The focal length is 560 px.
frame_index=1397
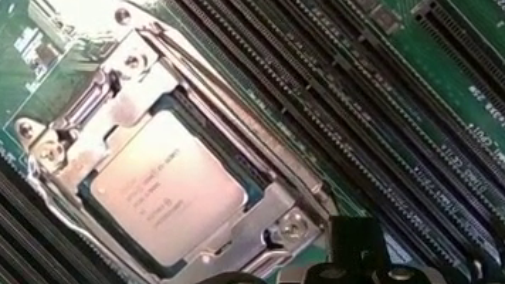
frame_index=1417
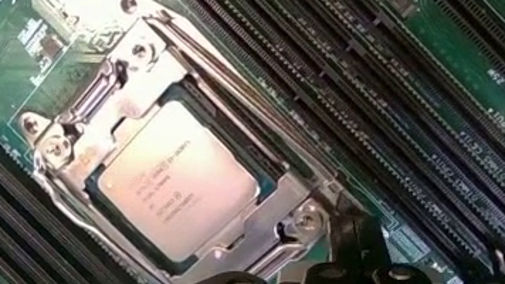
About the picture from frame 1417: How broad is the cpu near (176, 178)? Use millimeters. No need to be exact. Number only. 38
